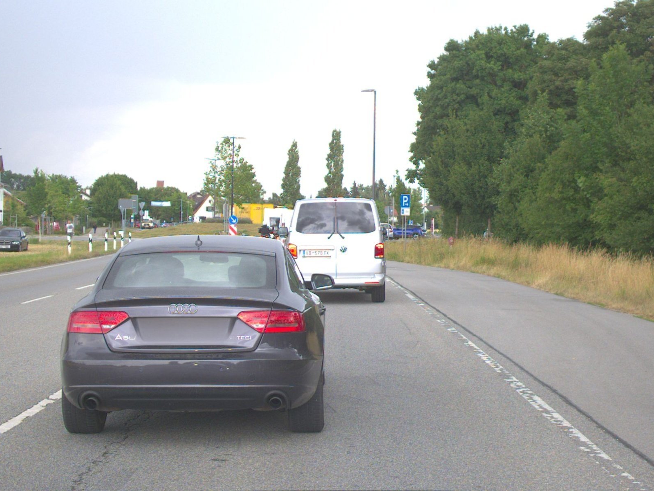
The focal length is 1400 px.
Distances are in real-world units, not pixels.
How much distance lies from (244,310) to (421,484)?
167cm

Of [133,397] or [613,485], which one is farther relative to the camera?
[133,397]

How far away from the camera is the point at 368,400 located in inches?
470

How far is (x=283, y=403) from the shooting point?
9.08m

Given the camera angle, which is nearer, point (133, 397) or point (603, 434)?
point (133, 397)

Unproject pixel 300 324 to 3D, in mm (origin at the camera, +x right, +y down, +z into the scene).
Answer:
(-170, 505, 9071)

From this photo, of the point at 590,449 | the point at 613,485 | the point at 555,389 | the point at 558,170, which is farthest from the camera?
the point at 558,170

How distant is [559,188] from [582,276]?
1466 cm

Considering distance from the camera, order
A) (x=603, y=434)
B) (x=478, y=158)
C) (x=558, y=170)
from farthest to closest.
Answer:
(x=478, y=158) > (x=558, y=170) > (x=603, y=434)

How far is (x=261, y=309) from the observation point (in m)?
8.94

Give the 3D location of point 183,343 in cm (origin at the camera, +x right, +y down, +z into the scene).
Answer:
(-91, 62, 893)

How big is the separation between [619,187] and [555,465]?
36.7 metres

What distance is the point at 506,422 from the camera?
35.2ft

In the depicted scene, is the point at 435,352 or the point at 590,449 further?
the point at 435,352

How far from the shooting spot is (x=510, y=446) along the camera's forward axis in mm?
9445

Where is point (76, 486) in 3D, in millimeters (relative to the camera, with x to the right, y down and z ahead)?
(-1454, 1389, 8156)

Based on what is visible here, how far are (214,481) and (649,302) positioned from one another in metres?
20.5

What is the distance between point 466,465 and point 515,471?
384 mm

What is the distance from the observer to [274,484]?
8.10 metres

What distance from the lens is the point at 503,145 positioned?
68.3 m

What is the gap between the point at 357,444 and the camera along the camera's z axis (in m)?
9.56

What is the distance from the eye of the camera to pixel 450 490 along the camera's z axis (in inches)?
312

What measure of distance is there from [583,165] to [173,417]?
137 feet
